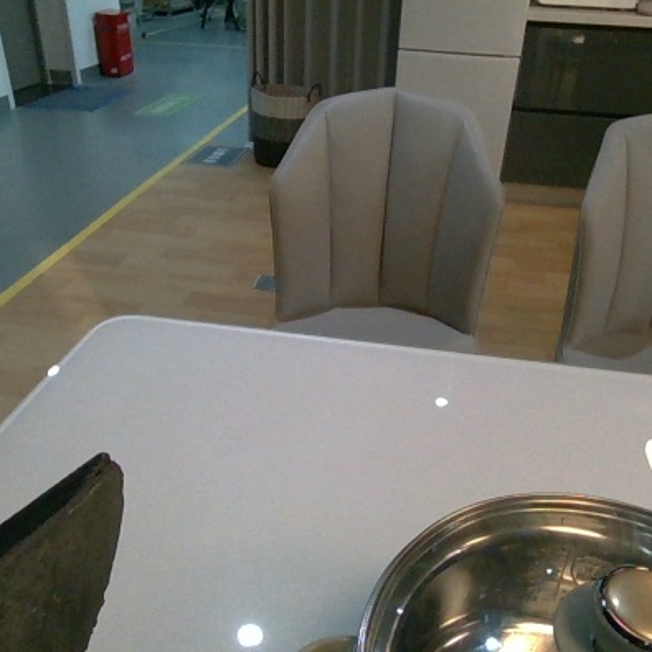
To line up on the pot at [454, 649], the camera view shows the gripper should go down.
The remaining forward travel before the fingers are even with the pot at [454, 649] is 0.165 meters.
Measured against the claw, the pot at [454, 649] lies right.
